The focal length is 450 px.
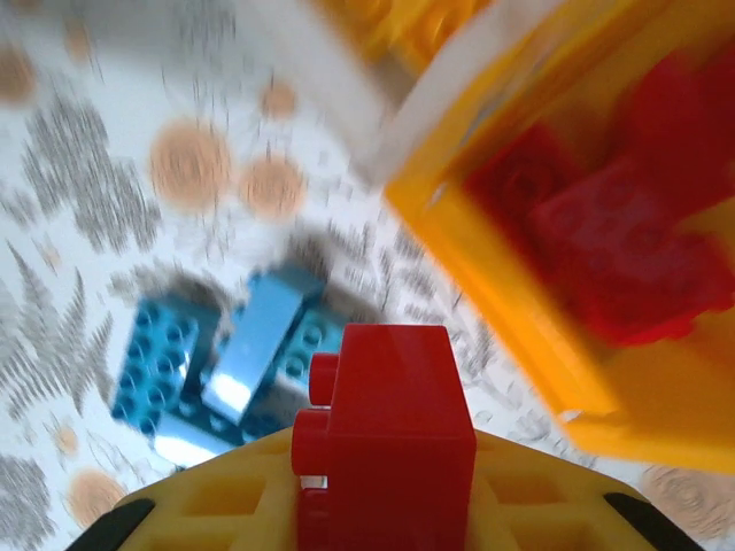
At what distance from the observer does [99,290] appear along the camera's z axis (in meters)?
0.226

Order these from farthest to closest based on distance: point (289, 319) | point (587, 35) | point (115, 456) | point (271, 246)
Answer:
point (115, 456)
point (271, 246)
point (289, 319)
point (587, 35)

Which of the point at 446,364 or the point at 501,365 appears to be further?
the point at 501,365

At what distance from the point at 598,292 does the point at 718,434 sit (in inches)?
1.96

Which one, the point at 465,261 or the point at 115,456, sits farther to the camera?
the point at 115,456

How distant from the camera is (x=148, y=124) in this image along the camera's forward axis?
0.208 meters

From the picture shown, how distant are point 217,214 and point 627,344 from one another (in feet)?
0.573

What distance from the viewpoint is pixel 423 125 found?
0.372 ft

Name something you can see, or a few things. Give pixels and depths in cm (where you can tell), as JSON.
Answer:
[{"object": "blue bricks", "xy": [218, 356]}, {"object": "orange-yellow bin", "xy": [505, 286], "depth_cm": 14.4}]

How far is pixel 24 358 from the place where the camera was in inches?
9.53

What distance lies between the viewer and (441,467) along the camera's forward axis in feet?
0.198

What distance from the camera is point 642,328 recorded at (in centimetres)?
14.4

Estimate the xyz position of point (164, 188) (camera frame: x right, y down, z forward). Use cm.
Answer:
(-9.7, -4.1, 21.1)

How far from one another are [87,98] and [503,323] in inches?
8.46

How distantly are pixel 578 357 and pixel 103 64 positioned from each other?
23.7 cm

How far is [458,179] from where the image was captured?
0.150m

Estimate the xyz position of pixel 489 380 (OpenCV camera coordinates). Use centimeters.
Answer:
(5.2, 4.6, 19.4)

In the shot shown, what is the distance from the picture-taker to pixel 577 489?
64 millimetres
